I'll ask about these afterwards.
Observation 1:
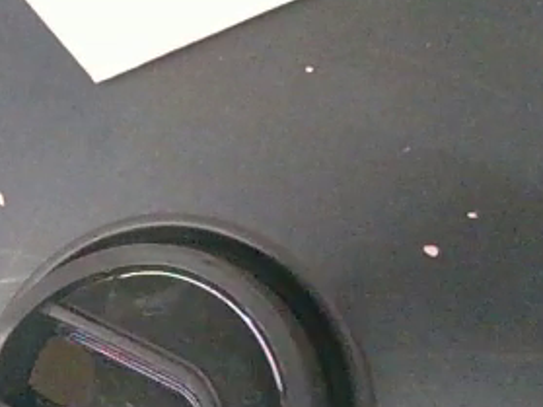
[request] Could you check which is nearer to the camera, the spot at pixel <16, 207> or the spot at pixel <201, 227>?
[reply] The spot at pixel <201, 227> is closest.
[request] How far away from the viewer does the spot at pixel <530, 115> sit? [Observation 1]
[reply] Close to 10.5 inches.
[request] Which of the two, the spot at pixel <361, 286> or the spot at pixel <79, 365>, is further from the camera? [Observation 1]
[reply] The spot at pixel <361, 286> is the more distant one.
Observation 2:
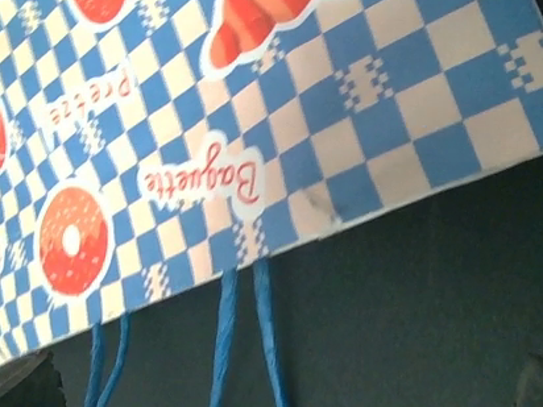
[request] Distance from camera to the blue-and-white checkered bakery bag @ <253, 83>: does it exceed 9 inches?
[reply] No
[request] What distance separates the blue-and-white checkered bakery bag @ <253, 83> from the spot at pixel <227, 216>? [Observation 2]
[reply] They're about 1.5 inches apart.
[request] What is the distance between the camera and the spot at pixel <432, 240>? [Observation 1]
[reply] 10.3 inches.
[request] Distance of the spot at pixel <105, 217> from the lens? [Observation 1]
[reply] It's roughly 11.4 inches from the lens.
